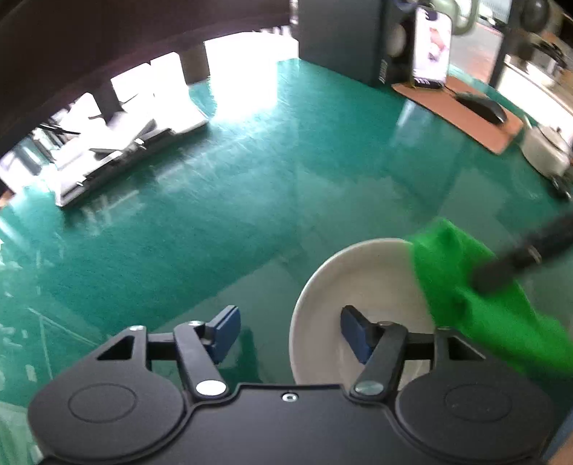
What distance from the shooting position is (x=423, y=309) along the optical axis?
5.75 inches

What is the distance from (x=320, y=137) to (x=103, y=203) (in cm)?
24.6

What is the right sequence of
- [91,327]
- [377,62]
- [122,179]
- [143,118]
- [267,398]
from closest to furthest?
[267,398] → [91,327] → [122,179] → [143,118] → [377,62]

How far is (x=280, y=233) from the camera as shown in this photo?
20.7 centimetres

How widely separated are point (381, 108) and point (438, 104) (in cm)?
11.8

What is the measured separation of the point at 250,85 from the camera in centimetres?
37.7

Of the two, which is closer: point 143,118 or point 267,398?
point 267,398

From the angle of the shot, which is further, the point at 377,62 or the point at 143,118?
the point at 377,62

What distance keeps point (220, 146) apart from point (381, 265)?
0.212m

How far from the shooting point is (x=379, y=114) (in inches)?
12.45

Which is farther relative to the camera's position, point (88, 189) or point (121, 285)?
point (88, 189)

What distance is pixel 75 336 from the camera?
156 mm

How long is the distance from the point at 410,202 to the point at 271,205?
0.124m

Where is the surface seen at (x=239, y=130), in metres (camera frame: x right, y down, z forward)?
(-0.055, -0.119, 0.297)

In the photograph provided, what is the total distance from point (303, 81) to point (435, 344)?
411 millimetres

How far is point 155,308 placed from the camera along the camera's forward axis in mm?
173

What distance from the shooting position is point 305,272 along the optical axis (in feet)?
0.613

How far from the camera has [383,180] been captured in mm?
240

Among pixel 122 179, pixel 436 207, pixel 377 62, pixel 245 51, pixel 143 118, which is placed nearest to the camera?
pixel 436 207

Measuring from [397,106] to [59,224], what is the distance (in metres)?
0.462

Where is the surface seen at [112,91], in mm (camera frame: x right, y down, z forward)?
(-238, -197, 277)

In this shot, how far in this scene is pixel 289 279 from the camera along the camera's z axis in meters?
0.184

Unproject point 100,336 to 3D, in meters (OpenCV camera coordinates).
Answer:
(-0.142, 0.077, 0.158)
